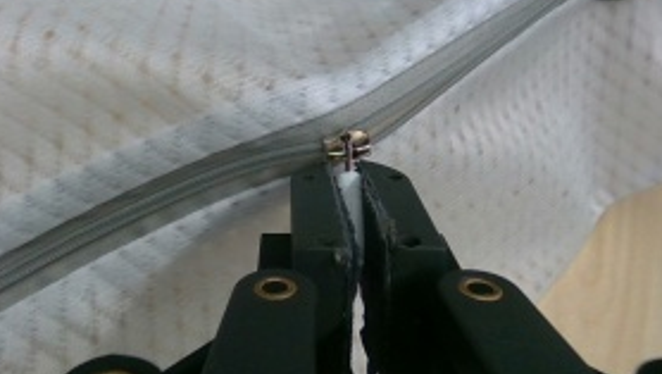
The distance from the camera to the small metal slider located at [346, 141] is 10.6 centimeters.
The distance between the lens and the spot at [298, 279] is 6.9 centimeters.
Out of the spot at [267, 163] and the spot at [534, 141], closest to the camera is the spot at [267, 163].
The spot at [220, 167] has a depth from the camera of 9.6 centimeters.
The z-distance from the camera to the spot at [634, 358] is 16.6 centimeters.
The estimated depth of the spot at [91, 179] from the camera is 8.5 centimeters.
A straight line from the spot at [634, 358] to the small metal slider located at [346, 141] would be 12.5 centimeters long.
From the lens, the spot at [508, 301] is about 6.8 centimeters away.
